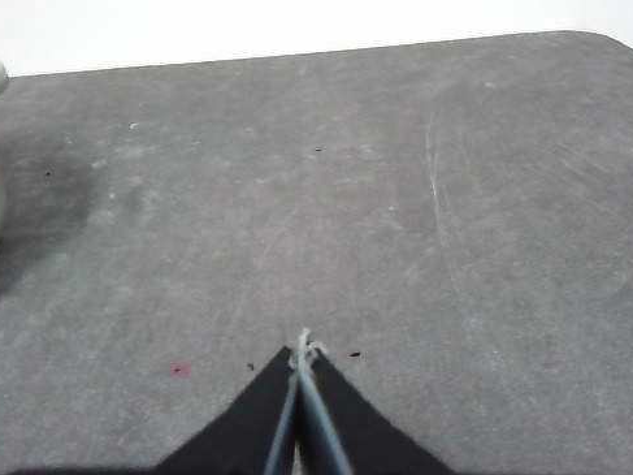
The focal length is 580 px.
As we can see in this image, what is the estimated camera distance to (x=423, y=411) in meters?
0.262

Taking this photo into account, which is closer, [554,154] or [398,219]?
[398,219]

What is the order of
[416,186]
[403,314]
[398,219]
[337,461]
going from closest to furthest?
[337,461] → [403,314] → [398,219] → [416,186]

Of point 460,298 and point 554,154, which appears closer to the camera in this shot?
point 460,298

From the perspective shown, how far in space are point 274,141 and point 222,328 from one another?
0.242 metres

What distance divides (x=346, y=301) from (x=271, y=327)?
0.046 meters

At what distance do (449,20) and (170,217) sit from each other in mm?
477

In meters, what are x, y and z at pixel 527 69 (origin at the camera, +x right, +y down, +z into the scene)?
(0.227, -0.181, 0.642)

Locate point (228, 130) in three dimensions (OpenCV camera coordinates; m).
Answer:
(-0.081, -0.098, 0.539)

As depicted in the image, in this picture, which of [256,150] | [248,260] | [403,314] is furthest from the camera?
[256,150]

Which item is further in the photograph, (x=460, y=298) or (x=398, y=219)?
(x=398, y=219)

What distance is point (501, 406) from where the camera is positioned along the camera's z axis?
26.3cm

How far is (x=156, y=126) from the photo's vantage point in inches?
21.74

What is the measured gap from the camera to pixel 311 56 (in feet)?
2.384

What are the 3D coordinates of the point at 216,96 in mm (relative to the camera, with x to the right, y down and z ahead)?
(-105, -148, 616)

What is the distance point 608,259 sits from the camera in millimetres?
350

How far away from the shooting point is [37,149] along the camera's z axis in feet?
1.713

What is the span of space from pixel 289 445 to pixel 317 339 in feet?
0.630

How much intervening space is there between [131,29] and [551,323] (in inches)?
23.28

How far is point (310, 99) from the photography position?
23.61 inches

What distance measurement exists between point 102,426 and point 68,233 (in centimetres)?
17.9

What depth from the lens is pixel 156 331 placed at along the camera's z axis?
31.3cm

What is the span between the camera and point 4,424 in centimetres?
26.5
